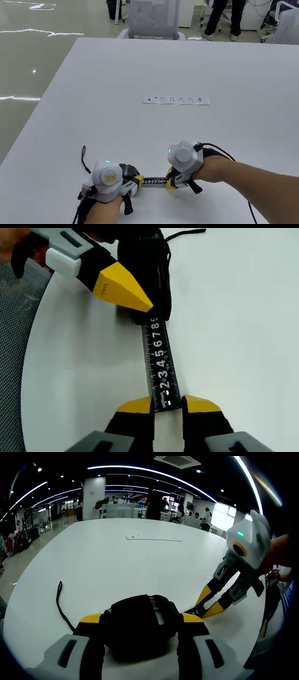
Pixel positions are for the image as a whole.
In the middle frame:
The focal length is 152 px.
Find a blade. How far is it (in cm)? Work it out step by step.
Location: (159, 356)
Edges: (147, 366), (172, 361)
Size in pixels = sqrt((172 - 147)**2 + (366 - 361)**2) = 25 px
Physical size ~ 2.2 cm
Depth = focal length * physical size / size in pixels = 152 * 2.2 / 25 = 13.4 cm
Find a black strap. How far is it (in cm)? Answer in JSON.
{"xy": [196, 231], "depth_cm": 26.4}
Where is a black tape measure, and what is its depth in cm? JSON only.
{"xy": [151, 255], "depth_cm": 11.7}
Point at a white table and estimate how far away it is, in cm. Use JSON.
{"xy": [254, 291], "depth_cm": 18.3}
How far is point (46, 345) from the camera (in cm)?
15.8
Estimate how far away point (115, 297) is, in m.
0.112
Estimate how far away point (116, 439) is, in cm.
5.3
